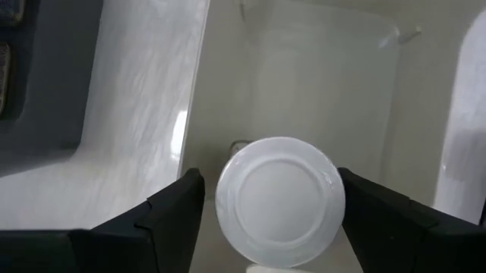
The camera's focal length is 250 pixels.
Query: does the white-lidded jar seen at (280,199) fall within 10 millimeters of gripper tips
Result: no
